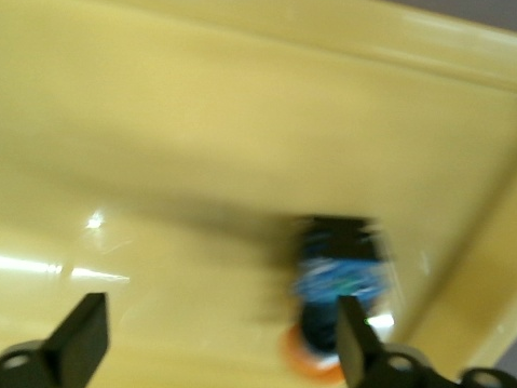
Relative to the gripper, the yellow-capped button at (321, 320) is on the right.
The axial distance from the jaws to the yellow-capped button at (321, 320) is 0.021 meters.
